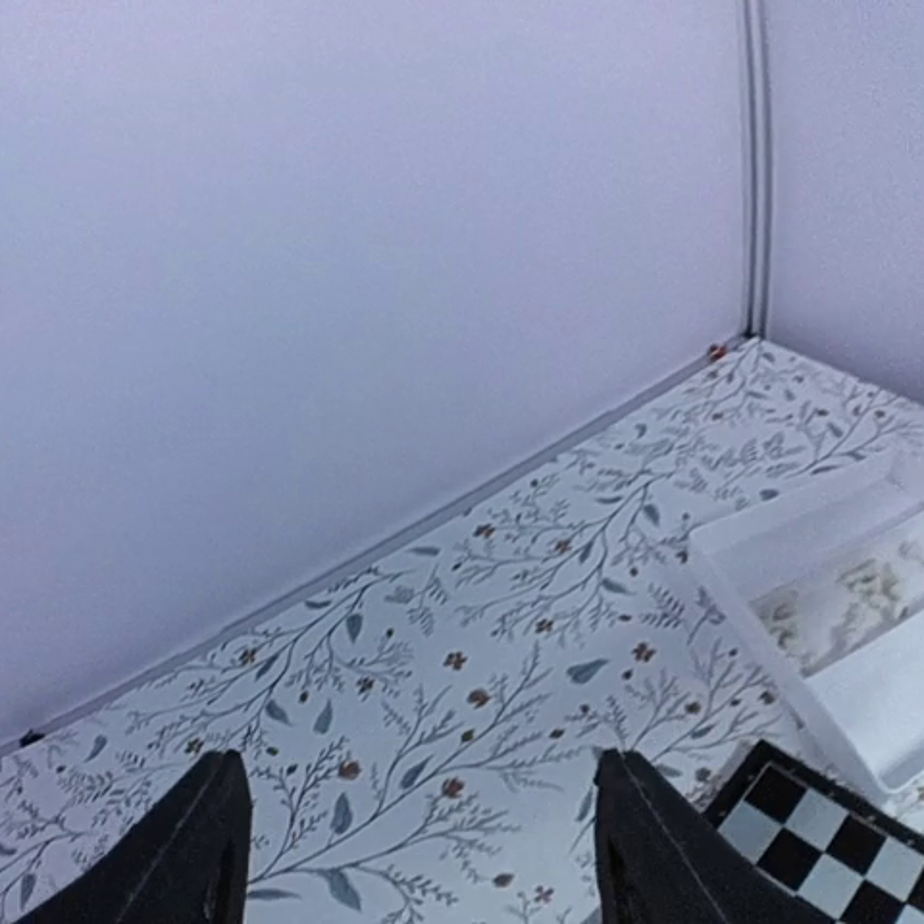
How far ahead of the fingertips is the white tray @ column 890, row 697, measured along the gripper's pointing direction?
19.0 centimetres more.
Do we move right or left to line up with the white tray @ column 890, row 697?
Right.
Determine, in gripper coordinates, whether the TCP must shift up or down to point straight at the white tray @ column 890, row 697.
Shift down.
